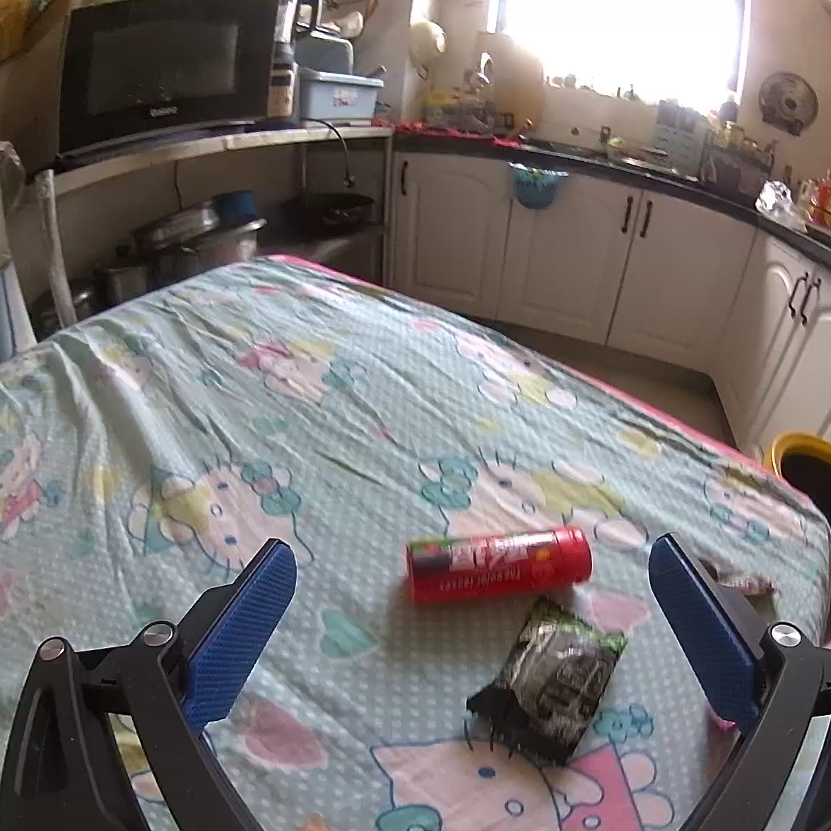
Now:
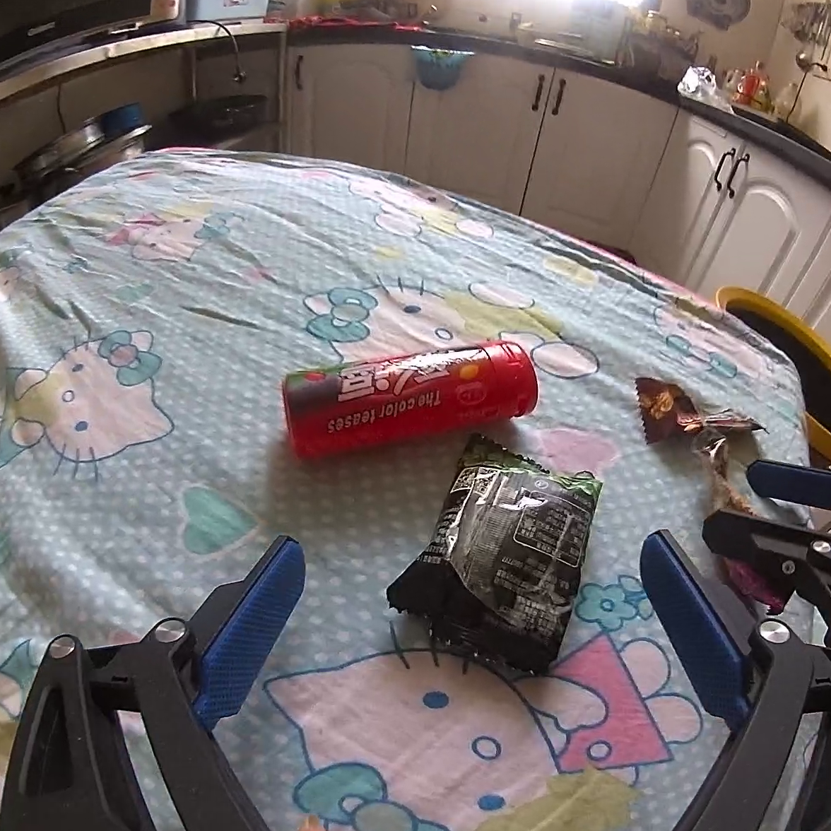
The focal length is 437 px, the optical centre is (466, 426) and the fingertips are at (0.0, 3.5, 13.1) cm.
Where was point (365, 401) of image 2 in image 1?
[468, 573]
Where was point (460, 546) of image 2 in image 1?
[520, 678]
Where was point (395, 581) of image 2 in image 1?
[473, 695]
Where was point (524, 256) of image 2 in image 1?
[601, 429]
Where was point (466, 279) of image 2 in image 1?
[550, 454]
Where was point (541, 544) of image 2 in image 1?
[574, 681]
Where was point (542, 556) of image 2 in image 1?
[574, 689]
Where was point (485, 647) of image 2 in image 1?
[526, 743]
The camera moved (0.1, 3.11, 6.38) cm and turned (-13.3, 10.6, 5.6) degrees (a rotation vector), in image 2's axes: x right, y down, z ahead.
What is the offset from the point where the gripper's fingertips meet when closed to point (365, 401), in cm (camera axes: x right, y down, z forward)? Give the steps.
Same point in image 1: (468, 573)
Lens distortion: too large to triangulate
Depth by eye ≈ 14.1 cm
Right of the camera = (x - centre x) * depth / focal length = (365 - 466) * 14.1 / 437 = -3.3 cm
Down from the camera = (y - centre y) * depth / focal length = (401 - 426) * 14.1 / 437 = -0.8 cm
Offset = (right, down, depth) - fingertips = (-3.3, -0.8, 14.1) - (0.0, 3.5, 13.1) = (-3.3, -4.3, 1.0) cm
Between the fingers? no
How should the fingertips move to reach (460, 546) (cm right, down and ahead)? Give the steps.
Same point in image 1: (520, 678)
Lens distortion: too large to triangulate
Depth by eye ≈ 12.0 cm
Right of the camera = (x - centre x) * depth / focal length = (460 - 466) * 12.0 / 437 = -0.2 cm
Down from the camera = (y - centre y) * depth / focal length = (546 - 426) * 12.0 / 437 = 3.3 cm
Offset = (right, down, depth) - fingertips = (-0.2, 3.3, 12.0) - (0.0, 3.5, 13.1) = (-0.2, -0.2, -1.1) cm
Between the fingers? yes
